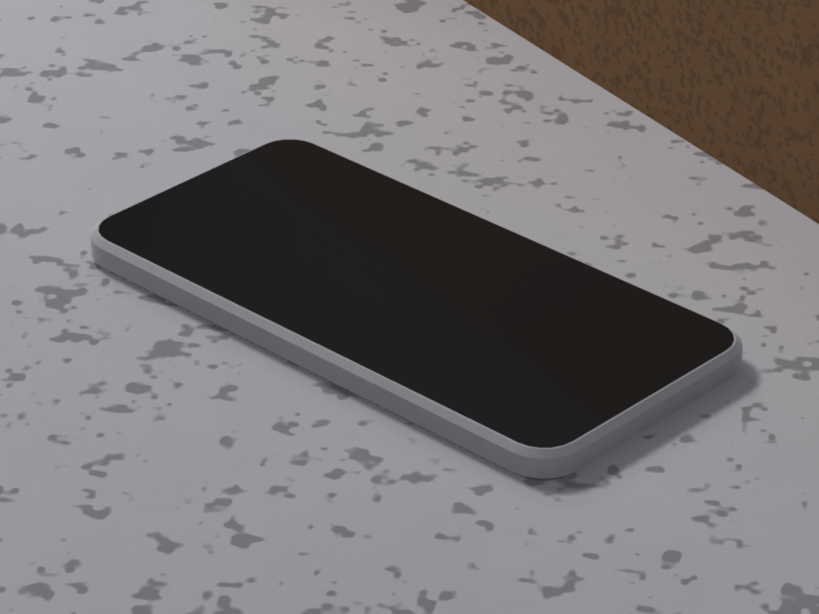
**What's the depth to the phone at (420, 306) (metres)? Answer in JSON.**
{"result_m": 0.759}

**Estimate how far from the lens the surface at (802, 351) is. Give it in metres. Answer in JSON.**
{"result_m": 0.758}

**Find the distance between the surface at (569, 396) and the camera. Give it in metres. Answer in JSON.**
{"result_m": 0.725}

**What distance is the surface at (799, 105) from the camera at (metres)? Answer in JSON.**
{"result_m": 0.804}

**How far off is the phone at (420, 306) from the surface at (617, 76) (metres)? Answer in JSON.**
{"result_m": 0.136}

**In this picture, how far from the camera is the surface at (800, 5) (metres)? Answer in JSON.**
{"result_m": 0.793}

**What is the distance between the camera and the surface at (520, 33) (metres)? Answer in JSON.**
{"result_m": 0.904}

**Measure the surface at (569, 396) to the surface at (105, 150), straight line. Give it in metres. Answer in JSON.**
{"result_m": 0.175}

